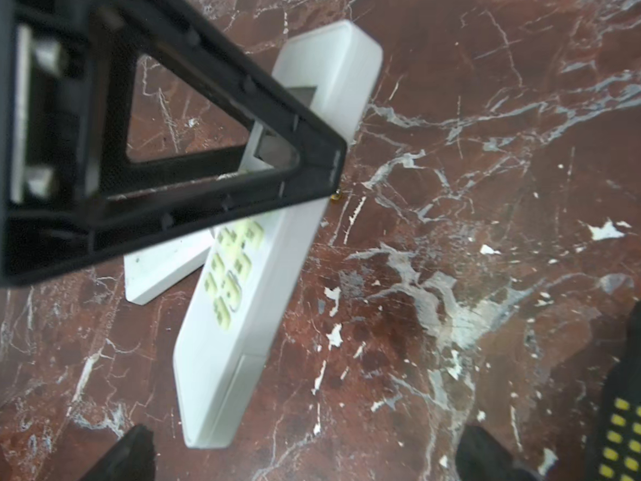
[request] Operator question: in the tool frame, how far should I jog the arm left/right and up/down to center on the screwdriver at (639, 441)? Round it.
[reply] To center the screwdriver at (639, 441) on the tool axis, the gripper moves 12 cm to the right and 3 cm down.
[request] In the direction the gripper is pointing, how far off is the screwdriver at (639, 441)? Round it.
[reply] The gripper's remaining advance to be level with the screwdriver at (639, 441) is 2 cm.
